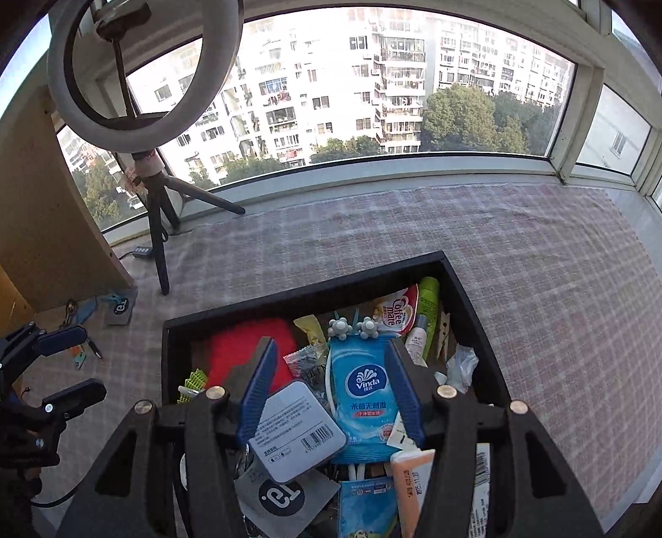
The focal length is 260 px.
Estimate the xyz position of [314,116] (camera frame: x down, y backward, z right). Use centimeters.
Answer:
(-24.4, -36.3, -2.7)

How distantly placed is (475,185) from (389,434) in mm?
439

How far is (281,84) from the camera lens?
309mm

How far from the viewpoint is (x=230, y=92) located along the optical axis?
0.990 feet

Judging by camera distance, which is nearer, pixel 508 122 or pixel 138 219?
pixel 508 122

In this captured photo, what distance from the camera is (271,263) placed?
35.7 centimetres

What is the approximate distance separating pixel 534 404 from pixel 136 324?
1.878ft

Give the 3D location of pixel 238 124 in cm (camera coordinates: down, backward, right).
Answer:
(-23.3, -35.1, -14.9)

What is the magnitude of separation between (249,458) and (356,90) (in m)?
0.479

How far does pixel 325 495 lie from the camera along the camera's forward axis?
0.453 ft

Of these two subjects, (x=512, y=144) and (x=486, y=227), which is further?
(x=512, y=144)

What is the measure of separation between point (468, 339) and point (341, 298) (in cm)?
14.7

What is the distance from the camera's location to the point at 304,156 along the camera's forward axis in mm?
421

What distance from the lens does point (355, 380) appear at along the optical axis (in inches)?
8.43

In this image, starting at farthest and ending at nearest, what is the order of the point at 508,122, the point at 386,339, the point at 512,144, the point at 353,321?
1. the point at 512,144
2. the point at 508,122
3. the point at 353,321
4. the point at 386,339

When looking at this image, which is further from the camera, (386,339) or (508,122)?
(508,122)

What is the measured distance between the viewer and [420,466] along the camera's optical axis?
134 mm

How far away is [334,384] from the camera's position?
0.214 meters

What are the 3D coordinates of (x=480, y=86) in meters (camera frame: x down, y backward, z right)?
(-0.325, -0.315, 0.264)

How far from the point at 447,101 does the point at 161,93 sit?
0.434m

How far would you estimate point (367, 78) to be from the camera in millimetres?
316

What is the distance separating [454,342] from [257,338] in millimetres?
216

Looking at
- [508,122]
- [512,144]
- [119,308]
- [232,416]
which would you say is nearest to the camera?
[232,416]
